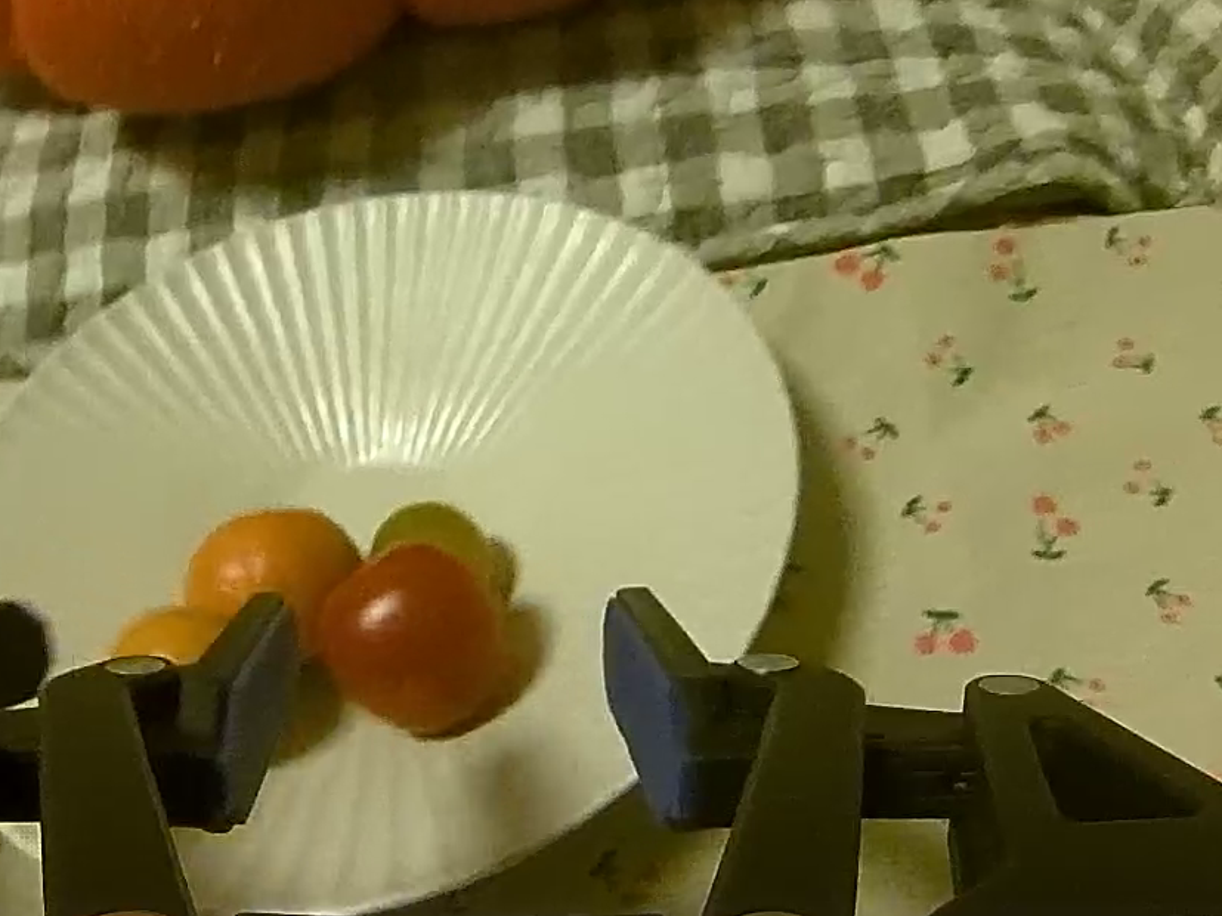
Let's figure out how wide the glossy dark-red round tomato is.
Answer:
About 36 mm
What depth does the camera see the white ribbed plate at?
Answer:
About 289 mm
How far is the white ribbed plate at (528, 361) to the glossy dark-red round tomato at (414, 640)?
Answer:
About 98 mm
